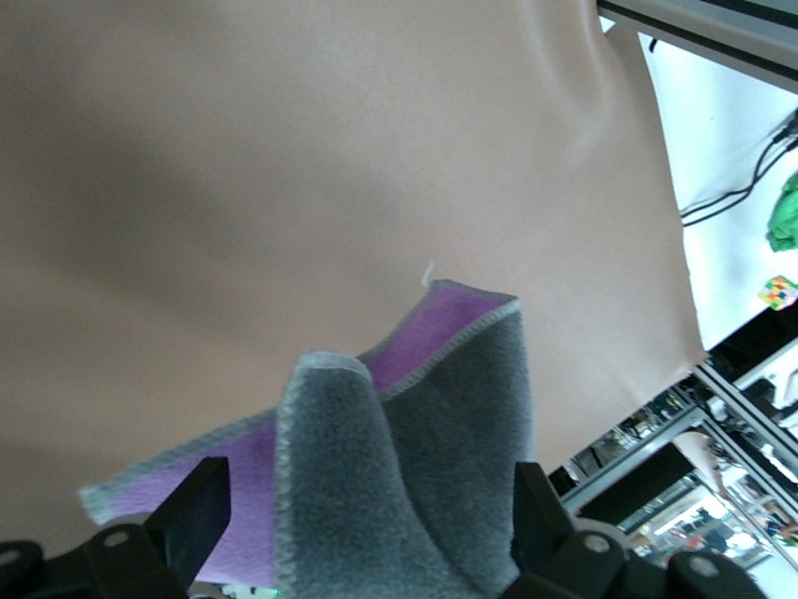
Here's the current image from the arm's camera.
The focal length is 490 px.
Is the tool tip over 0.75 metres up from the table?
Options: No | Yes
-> No
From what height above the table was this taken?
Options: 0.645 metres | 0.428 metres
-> 0.428 metres
